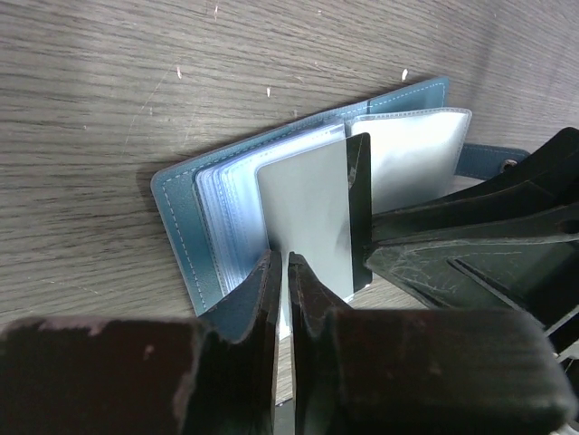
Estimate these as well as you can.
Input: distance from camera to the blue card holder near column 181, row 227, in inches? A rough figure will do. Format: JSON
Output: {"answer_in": 5}
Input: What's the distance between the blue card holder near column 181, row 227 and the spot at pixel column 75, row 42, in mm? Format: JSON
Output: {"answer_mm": 62}
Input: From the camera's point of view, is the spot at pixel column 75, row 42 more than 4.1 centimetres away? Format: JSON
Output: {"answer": true}
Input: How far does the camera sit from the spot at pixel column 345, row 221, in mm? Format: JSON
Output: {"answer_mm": 165}
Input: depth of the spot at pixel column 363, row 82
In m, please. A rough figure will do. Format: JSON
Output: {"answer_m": 0.16}
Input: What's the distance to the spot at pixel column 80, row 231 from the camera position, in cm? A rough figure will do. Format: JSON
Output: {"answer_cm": 11}
